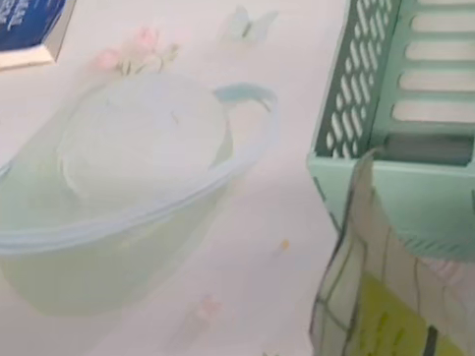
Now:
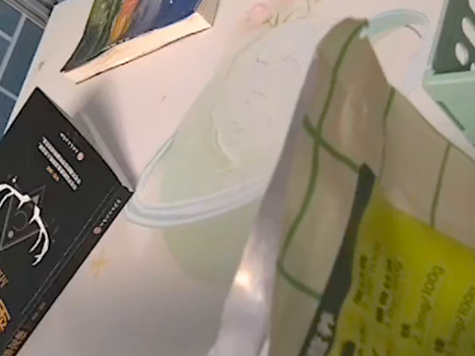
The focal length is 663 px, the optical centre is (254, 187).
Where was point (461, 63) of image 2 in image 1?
[328, 148]
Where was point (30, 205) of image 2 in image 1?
out of view
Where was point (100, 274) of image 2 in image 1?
out of view
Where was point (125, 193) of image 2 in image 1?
out of view
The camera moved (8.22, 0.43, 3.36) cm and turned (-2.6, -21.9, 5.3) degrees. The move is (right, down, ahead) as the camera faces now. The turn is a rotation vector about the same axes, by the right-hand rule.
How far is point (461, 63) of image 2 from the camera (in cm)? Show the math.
In image 1: (328, 148)
Lens distortion: small, but non-square pixels can throw off triangulation
Depth by eye ~ 30.1 cm
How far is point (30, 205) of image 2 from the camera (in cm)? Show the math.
In image 1: out of view, so can't triangulate
Depth by eye ~ 59.6 cm
